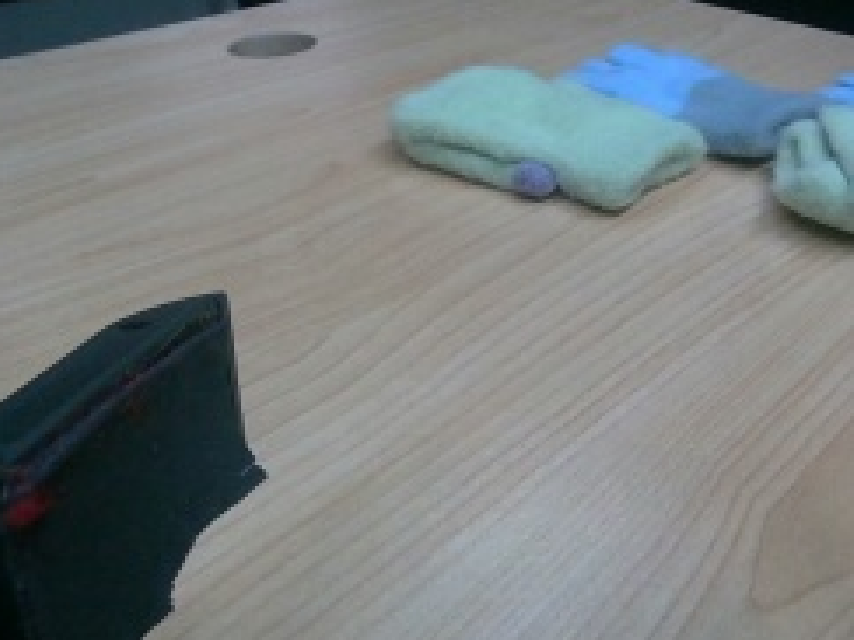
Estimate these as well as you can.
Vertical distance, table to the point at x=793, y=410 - 0.000 m
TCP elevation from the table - 0.059 m
